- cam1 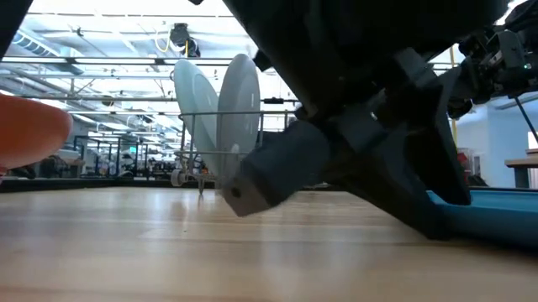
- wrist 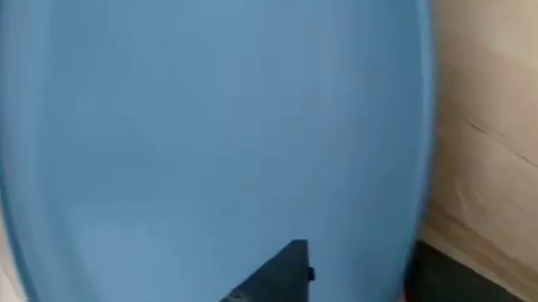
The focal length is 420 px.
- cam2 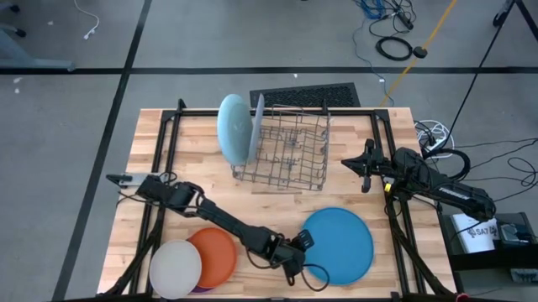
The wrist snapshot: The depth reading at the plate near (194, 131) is fifteen centimetres.
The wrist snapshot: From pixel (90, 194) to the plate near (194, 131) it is eight centimetres.
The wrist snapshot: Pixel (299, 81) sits twelve centimetres from the camera.
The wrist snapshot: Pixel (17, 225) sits twenty-six centimetres from the camera.
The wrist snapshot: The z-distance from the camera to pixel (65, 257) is twenty-three centimetres.
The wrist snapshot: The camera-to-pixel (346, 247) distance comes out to eleven centimetres.
